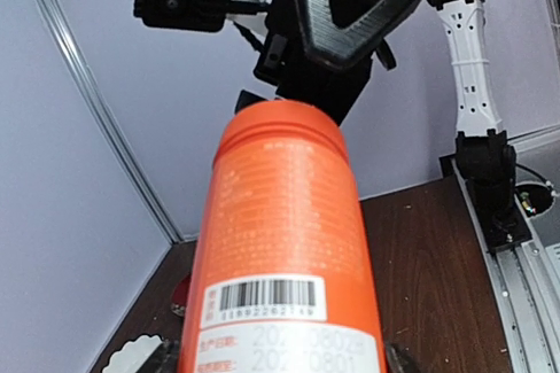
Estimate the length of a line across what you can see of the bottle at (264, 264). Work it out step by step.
Physical size ≈ 4.5 cm
Endpoints: (194, 264), (370, 264)
Size in the image = 370 - 194 = 176 px
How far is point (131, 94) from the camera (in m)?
0.876
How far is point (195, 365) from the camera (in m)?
0.072
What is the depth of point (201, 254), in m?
0.098
